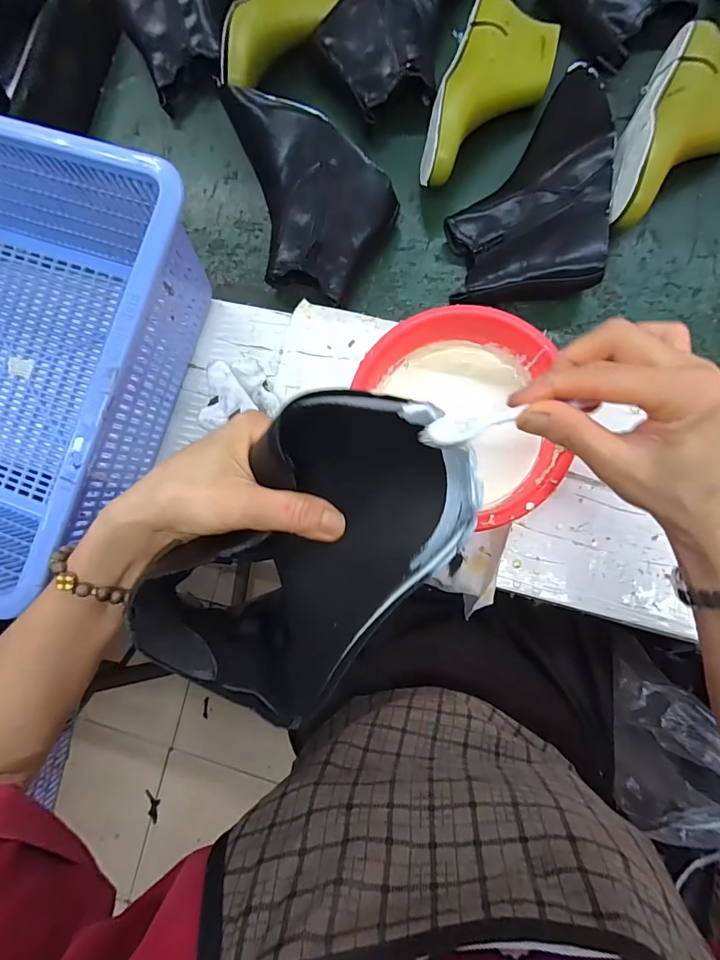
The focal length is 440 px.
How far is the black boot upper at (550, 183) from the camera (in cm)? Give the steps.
Edges: (572, 64), (571, 293)
Real size ≈ 24.8 cm
Apparent size = √((572 − 571)² + (293 − 64)²) = 229 px
Depth = focal length × real size ÷ apparent size = 440 × 24.8 ÷ 229 = 47.7 cm
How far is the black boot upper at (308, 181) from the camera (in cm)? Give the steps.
Edges: (283, 98), (335, 306)
Real size ≈ 23.9 cm
Apparent size = √((335 − 283)² + (306 − 98)²) = 214 px
Depth = focal length × real size ÷ apparent size = 440 × 23.9 ÷ 214 = 49.1 cm
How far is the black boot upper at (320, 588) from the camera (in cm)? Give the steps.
Edges: (430, 403), (197, 684)
Real size ≈ 24.6 cm
Apparent size = √((430 − 197)² + (684 − 403)²) = 365 px
Depth = focal length × real size ÷ apparent size = 440 × 24.6 ÷ 365 = 29.7 cm
